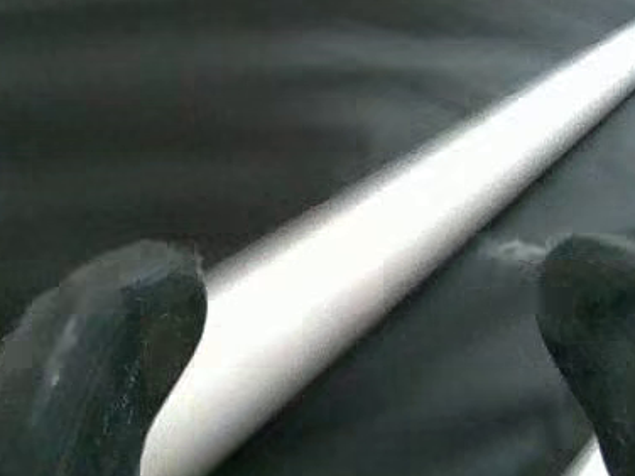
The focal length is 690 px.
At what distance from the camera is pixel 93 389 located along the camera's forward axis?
0.215ft

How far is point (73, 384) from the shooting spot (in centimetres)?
6.4

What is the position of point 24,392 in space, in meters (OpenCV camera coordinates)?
(-0.027, 0.014, 0.062)

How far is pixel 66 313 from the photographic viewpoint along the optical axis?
0.231 ft

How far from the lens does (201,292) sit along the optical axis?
98 millimetres

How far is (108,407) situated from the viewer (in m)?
0.069

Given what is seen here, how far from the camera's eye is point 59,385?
0.207 feet

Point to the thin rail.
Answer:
[438, 193]

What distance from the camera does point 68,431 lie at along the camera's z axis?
0.061 m

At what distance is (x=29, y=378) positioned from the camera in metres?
0.063

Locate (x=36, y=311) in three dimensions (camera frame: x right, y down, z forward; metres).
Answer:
(-0.030, 0.008, 0.072)
